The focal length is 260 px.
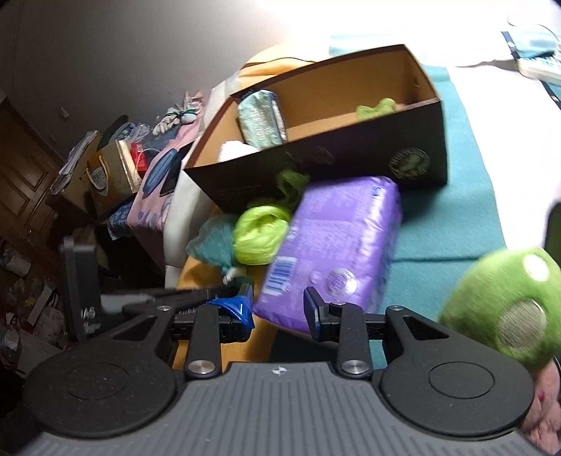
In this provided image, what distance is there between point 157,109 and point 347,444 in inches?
44.48

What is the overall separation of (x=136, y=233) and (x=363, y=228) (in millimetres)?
660

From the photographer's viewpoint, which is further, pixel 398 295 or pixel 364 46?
pixel 364 46

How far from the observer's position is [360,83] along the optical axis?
0.370 m

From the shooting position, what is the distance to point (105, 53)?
0.683m

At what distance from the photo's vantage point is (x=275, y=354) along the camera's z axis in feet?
0.803

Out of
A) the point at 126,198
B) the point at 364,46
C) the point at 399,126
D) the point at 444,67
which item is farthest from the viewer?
the point at 126,198

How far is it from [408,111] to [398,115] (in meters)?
0.011

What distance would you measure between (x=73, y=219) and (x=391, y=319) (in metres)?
1.438

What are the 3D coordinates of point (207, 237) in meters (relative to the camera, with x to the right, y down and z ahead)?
(-0.095, 0.014, 0.328)

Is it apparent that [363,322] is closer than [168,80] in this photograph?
Yes

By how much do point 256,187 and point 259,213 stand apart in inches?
2.32

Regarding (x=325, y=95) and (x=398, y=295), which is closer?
(x=398, y=295)

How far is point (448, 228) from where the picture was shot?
23.1 centimetres

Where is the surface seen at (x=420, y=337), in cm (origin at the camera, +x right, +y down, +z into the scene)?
(4.6, 3.6, 7.2)

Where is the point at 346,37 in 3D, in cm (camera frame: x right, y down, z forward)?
(15.4, -44.6, 48.0)

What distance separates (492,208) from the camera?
21.2 centimetres

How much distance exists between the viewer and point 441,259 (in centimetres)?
21.9

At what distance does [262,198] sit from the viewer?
33.7 cm

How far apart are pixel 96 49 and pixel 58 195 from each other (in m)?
0.641

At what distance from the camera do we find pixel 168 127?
83.0 cm

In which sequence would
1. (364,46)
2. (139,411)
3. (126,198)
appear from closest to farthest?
(139,411) → (364,46) → (126,198)

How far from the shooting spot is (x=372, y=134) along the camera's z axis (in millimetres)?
224
